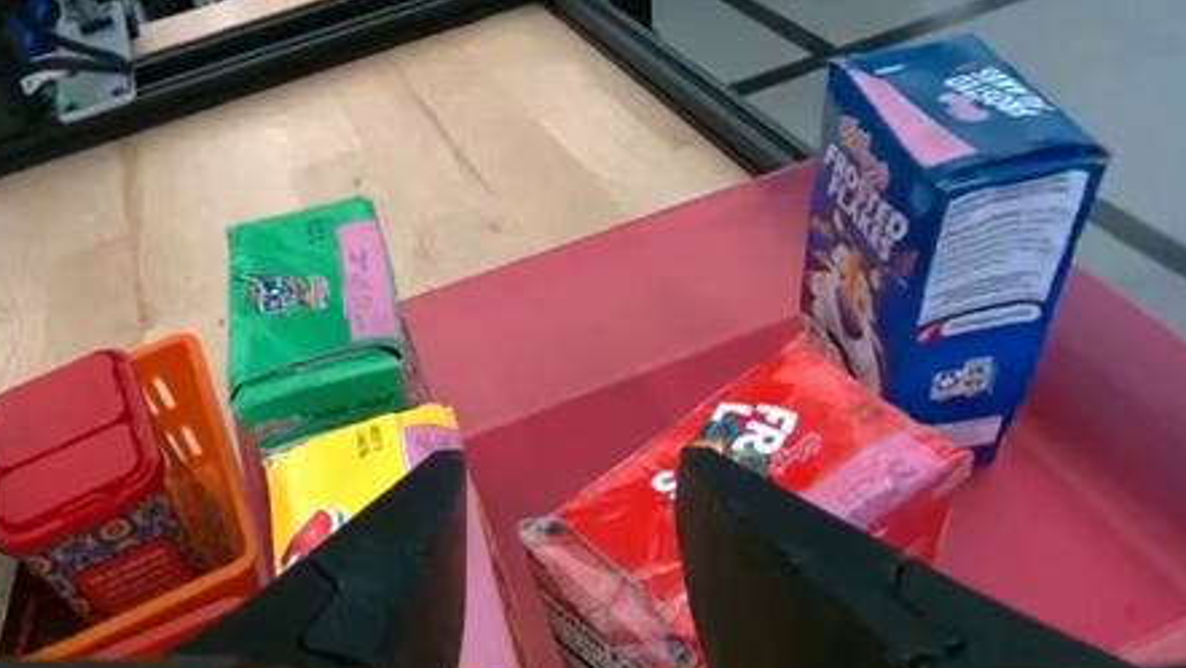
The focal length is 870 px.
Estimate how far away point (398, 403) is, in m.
0.20
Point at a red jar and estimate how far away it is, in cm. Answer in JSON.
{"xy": [100, 516], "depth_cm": 23.1}
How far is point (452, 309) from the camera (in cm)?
29.7
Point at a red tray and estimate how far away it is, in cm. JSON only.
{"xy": [1144, 527], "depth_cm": 25.6}
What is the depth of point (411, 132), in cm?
50.4
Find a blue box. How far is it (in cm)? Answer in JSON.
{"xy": [959, 167], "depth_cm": 21.0}
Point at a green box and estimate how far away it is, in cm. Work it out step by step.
Location: (323, 355)
Opposite edges: (230, 343), (396, 301)
Apparent span = sqrt((396 - 230)^2 + (343 - 301)^2) = 171 px
True span ≈ 4.1 cm
Depth = focal length * true span / apparent span = 870 * 4.1 / 171 = 20.9 cm
